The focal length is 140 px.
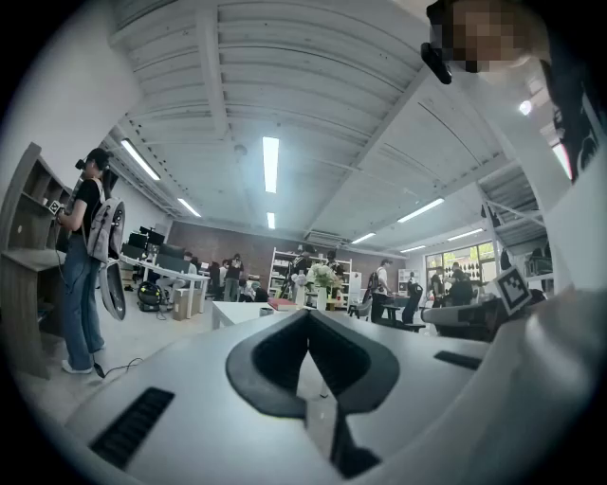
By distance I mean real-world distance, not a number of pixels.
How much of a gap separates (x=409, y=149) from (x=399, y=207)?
1.855m

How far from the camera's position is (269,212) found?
350.1 cm

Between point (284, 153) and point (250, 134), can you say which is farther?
point (284, 153)

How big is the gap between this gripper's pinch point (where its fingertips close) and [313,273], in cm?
93.5

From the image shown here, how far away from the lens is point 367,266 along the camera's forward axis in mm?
5318

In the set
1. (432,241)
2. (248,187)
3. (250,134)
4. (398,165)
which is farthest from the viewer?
(432,241)

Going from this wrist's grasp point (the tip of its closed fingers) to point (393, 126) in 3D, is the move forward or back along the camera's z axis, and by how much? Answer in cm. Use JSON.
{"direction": "forward", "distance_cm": 115.7}

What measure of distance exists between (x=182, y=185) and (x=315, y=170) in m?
3.486

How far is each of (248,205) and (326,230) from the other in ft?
9.439

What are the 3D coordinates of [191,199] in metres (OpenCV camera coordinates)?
(-3.585, -1.341, 3.692)

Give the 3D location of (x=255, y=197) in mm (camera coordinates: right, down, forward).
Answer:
(-1299, -1163, 3523)

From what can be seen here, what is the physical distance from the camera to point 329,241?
533.0 centimetres

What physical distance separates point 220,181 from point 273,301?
3106 millimetres

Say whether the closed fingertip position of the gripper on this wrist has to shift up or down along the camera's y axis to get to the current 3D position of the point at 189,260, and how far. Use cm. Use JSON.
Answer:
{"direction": "down", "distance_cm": 36.5}

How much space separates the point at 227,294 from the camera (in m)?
3.496

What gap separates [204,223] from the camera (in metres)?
4.719

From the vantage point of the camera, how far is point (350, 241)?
5.318 metres

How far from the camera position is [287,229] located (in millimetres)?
5321

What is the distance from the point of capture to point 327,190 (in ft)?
9.842

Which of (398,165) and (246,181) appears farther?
(246,181)

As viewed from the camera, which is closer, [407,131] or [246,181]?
[407,131]

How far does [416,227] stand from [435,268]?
2.313 meters

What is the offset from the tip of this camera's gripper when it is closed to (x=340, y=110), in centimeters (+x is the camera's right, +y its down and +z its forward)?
(41.5, -163.3, 121.6)

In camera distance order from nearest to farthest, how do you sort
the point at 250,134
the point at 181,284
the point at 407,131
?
the point at 407,131
the point at 250,134
the point at 181,284

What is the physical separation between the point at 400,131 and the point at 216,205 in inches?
190.05

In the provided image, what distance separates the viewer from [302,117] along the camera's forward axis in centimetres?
148.0

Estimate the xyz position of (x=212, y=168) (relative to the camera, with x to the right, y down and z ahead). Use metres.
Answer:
(-1.892, -1.515, 2.437)
